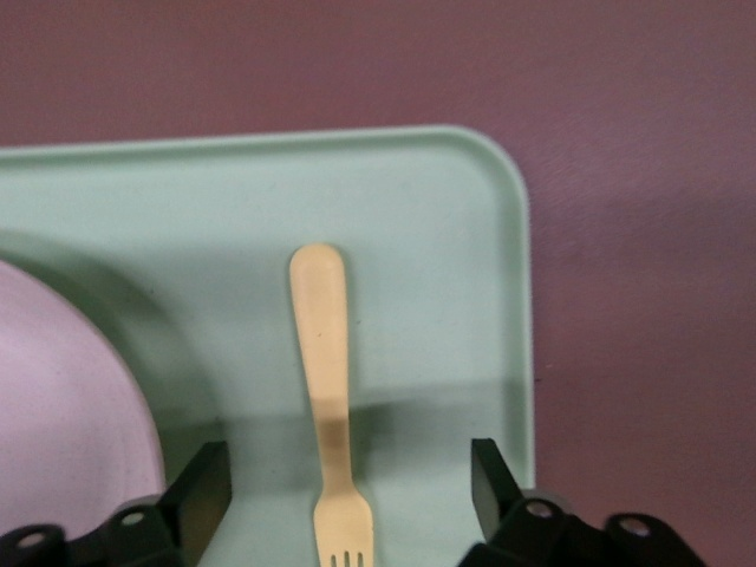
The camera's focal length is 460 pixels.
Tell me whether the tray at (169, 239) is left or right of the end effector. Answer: That's left.
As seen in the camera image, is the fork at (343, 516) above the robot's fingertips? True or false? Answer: False.
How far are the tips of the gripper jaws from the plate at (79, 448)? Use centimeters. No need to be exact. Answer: Something like 12 centimeters.
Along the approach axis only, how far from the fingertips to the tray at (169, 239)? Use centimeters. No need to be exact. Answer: About 3 centimeters, forward only.
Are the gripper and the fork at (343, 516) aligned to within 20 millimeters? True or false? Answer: false
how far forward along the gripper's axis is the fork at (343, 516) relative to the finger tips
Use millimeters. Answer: About 25 millimeters, forward only.
